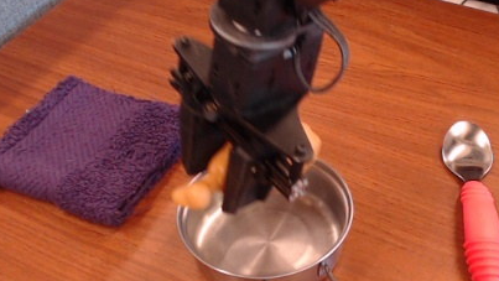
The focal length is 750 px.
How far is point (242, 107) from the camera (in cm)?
35.2
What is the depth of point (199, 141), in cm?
39.8
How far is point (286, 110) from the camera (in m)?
0.365
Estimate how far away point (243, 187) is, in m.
0.371
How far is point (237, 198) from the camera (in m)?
0.380
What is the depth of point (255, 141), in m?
0.363
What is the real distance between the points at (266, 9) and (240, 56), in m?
0.029
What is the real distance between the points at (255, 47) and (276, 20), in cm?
1.5
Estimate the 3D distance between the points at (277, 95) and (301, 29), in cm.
3.8
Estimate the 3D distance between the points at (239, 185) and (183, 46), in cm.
7.7
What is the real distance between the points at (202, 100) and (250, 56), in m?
0.062
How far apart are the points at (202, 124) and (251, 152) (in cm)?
4.4
